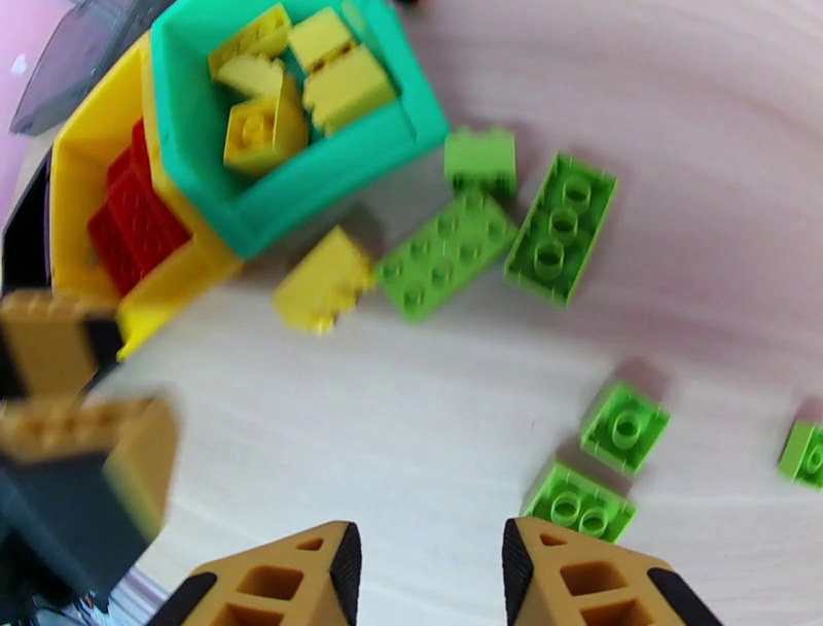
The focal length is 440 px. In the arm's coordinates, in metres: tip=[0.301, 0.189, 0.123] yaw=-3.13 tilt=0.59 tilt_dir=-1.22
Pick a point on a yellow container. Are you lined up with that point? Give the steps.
Yellow container: at (96, 133)
Where the gripper would land: (482, 443)
Error right in the picture ≈ -0.268 m
Error up in the picture ≈ 0.205 m
Picture right, in the arm's axes = (cos(yaw), sin(yaw)) = (cos(-3.13), sin(-3.13)) = (-1.000, -0.012)
Picture up, in the arm's axes = (-sin(yaw), cos(yaw)) = (0.012, -1.000)
Move = error right × picture right + error up × picture up = -0.268 × (-1.000, -0.012) + 0.205 × (0.012, -1.000) = (0.270, -0.202) m
New position = tip + move = (0.301, 0.189) + (0.270, -0.202) = (0.571, -0.013) m
Distance to move = √(0.270² + (-0.202)²) = 0.337 m
Lined up (within 0.02 m)? 0.337 ≥ 0.02, so no
